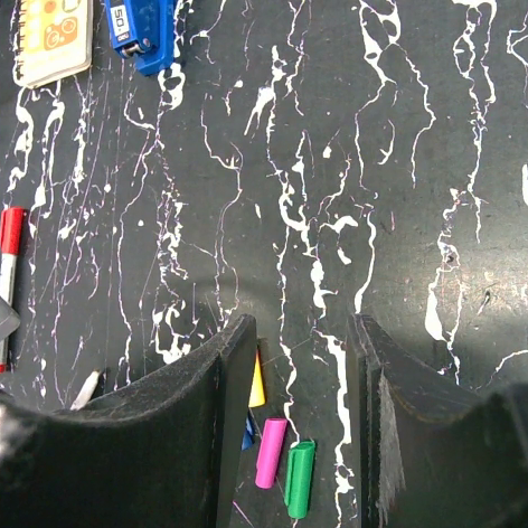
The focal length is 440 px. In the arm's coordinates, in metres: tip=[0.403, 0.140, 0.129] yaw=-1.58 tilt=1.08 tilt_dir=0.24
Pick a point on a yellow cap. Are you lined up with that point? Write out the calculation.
Yellow cap: pixel (260, 397)
Going straight down, the gripper lands at: (388, 328)
Gap right in the image ≈ -0.081 m
Gap up in the image ≈ -0.042 m
Image right, in the arm's axes = (cos(yaw), sin(yaw)) = (cos(-1.58), sin(-1.58)) = (-0.009, -1.000)
Image up, in the arm's axes = (-sin(yaw), cos(yaw)) = (1.000, -0.009)
Move = gap right × image right + gap up × image up = -0.081 × (-0.009, -1.000) + (-0.042) × (1.000, -0.009) = (-0.041, 0.081) m
New position = tip + move = (0.403, 0.140) + (-0.041, 0.081) = (0.362, 0.221) m
Distance to move = √((-0.041)² + 0.081²) = 0.091 m
Lined up (within 0.02 m)? 0.091 ≥ 0.02, so no
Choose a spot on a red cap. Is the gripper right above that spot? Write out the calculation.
Red cap: pixel (11, 218)
Going straight down, the gripper lands at: (388, 328)
Gap right in the image ≈ -0.325 m
Gap up in the image ≈ 0.095 m
Image right, in the arm's axes = (cos(yaw), sin(yaw)) = (cos(-1.58), sin(-1.58)) = (-0.009, -1.000)
Image up, in the arm's axes = (-sin(yaw), cos(yaw)) = (1.000, -0.009)
Move = gap right × image right + gap up × image up = -0.325 × (-0.009, -1.000) + 0.095 × (1.000, -0.009) = (0.098, 0.324) m
New position = tip + move = (0.403, 0.140) + (0.098, 0.324) = (0.501, 0.464) m
Distance to move = √(0.098² + 0.324²) = 0.338 m
Lined up (within 0.02 m)? 0.338 ≥ 0.02, so no
